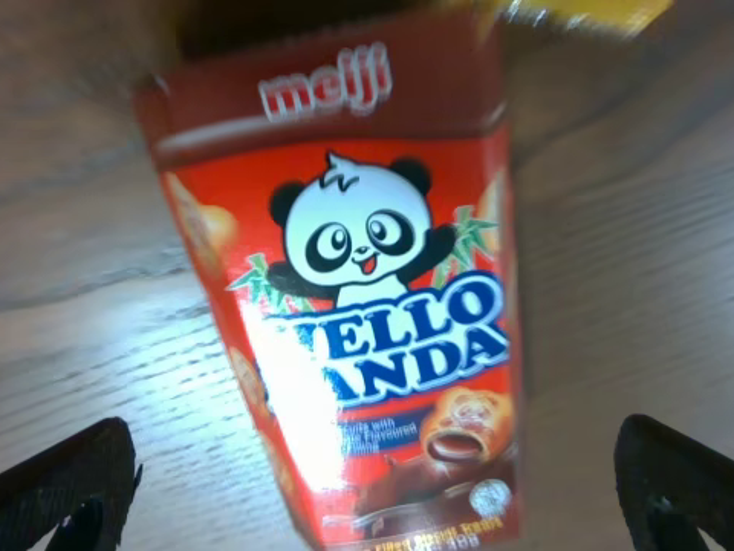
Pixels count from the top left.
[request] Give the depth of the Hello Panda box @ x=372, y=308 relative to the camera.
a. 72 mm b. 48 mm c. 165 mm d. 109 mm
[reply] d. 109 mm
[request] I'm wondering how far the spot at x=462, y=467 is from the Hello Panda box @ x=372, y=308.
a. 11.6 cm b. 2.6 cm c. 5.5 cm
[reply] c. 5.5 cm
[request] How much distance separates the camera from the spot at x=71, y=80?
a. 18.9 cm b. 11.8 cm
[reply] b. 11.8 cm
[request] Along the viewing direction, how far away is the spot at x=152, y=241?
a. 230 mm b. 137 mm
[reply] b. 137 mm
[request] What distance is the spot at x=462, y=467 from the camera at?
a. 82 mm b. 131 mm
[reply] b. 131 mm
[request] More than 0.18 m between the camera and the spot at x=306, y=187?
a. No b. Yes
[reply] a. No
